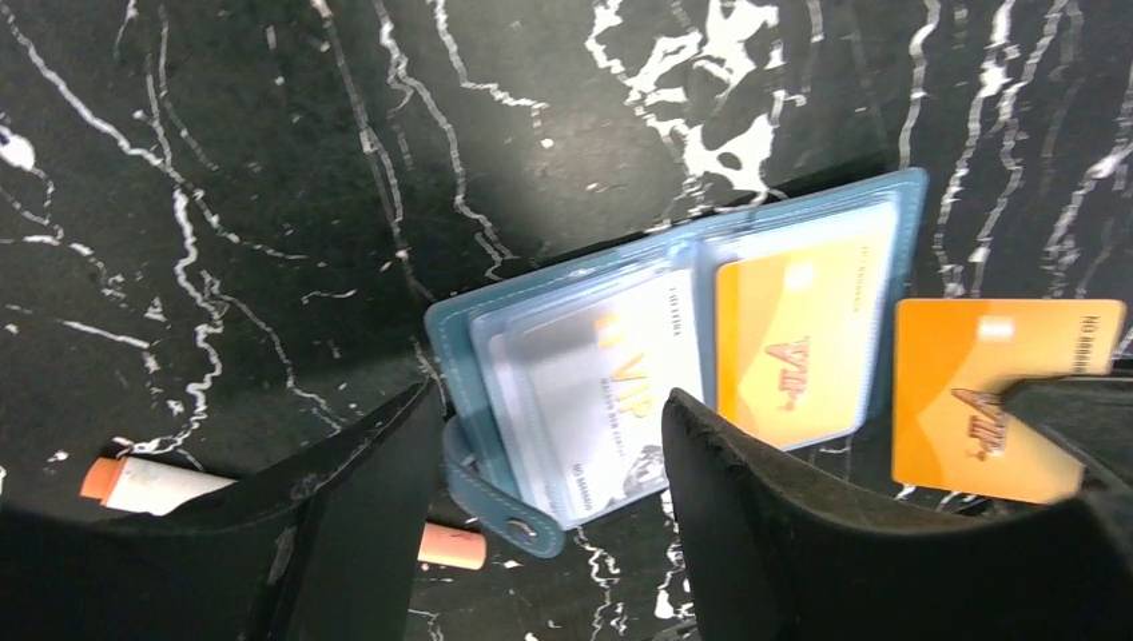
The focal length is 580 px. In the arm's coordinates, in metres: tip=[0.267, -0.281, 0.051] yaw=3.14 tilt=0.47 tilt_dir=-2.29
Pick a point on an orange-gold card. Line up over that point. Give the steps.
Orange-gold card: at (977, 343)
Going straight down, the gripper lands at: (524, 351)
Gap right in the picture ≈ 0.139 m
Gap up in the picture ≈ -0.005 m
Picture right, in the arm's axes = (cos(yaw), sin(yaw)) = (cos(3.14), sin(3.14)) = (-1.000, 0.002)
Picture up, in the arm's axes = (-sin(yaw), cos(yaw)) = (-0.002, -1.000)
Move = gap right × picture right + gap up × picture up = 0.139 × (-1.000, 0.002) + (-0.005) × (-0.002, -1.000) = (-0.139, 0.005) m
Goal = tip + move = (0.267, -0.281) + (-0.139, 0.005) = (0.128, -0.276) m
Distance to move = √((-0.139)² + 0.005²) = 0.139 m
Lined up before moving (within 0.02 m)? 0.139 ≥ 0.02, so no
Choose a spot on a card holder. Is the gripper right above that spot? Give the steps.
Card holder: at (568, 346)
Going straight down, the gripper lands at: (524, 351)
Gap right in the picture ≈ 0.013 m
Gap up in the picture ≈ 0.000 m
Picture right, in the arm's axes = (cos(yaw), sin(yaw)) = (cos(3.14), sin(3.14)) = (-1.000, 0.002)
Picture up, in the arm's axes = (-sin(yaw), cos(yaw)) = (-0.002, -1.000)
Move = gap right × picture right + gap up × picture up = 0.013 × (-1.000, 0.002) + 0.000 × (-0.002, -1.000) = (-0.013, 0.000) m
Goal = tip + move = (0.267, -0.281) + (-0.013, 0.000) = (0.254, -0.281) m
Distance to move = √((-0.013)² + 0.000²) = 0.013 m
Lined up (within 0.02 m)? 0.013 < 0.02, so yes
